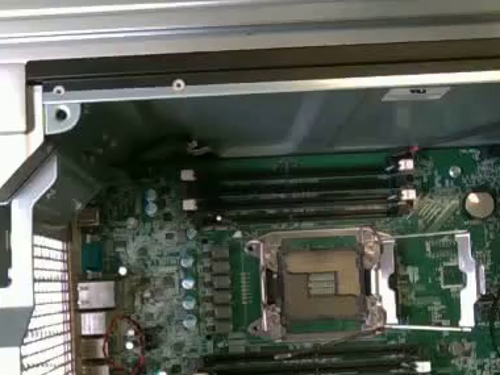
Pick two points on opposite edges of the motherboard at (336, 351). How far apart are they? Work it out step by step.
Actual size ≈ 27.8 cm
Edge pixels: (84, 358), (493, 347)
Size in pixels = √((493 - 84)² + (358 - 347)²) = 409 px
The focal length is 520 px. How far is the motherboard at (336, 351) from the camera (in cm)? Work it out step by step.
Depth = focal length × actual size / size in pixels = 520 × 27.8 / 409 = 35.3 cm
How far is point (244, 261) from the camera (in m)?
0.360
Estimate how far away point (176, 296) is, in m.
0.359
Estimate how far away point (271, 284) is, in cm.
35.8
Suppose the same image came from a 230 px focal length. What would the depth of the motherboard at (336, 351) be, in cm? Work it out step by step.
Depth = focal length × actual size / size in pixels = 230 × 27.8 / 409 = 15.6 cm
